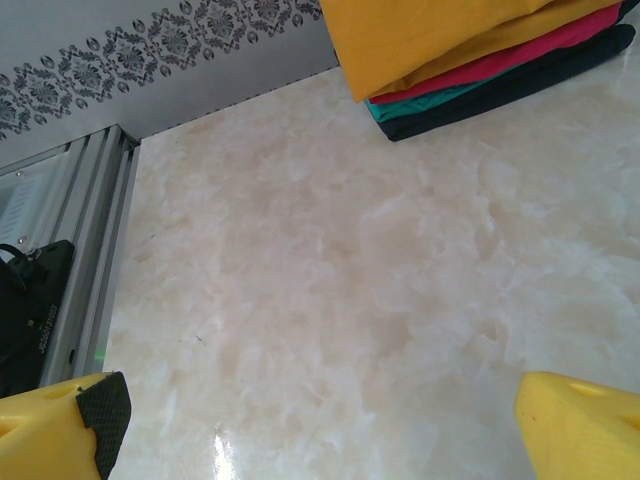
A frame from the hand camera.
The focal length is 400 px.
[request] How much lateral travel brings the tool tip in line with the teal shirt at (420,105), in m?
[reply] 0.09 meters right.
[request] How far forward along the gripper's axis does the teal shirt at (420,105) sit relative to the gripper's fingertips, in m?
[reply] 0.29 meters ahead.
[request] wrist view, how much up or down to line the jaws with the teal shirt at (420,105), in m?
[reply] Go 0.03 meters up.
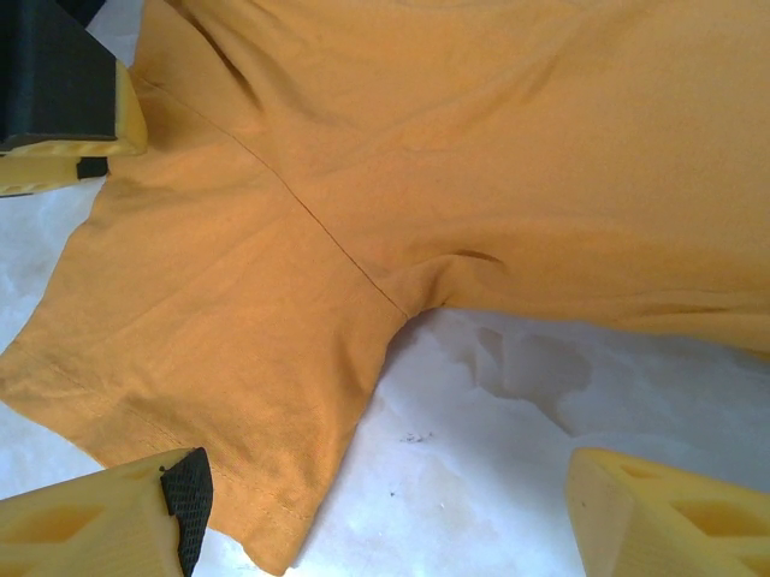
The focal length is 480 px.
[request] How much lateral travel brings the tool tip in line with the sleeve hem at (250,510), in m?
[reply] 0.05 meters left.
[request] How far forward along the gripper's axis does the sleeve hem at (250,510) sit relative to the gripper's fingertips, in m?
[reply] 0.06 meters ahead.
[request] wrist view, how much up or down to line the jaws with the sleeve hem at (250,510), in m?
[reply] Go 0.08 meters down.
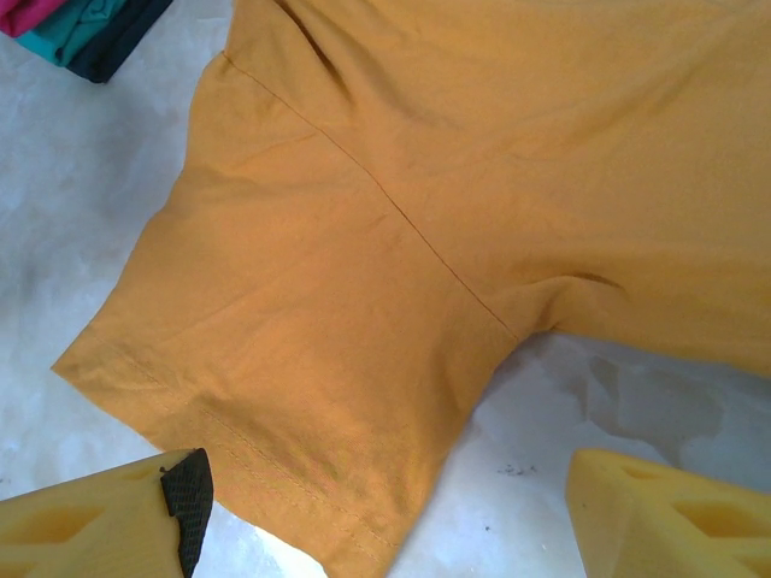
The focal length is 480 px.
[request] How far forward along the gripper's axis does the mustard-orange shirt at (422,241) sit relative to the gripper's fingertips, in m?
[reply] 0.11 meters ahead.
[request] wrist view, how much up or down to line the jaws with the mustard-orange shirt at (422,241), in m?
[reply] Go 0.01 meters up.
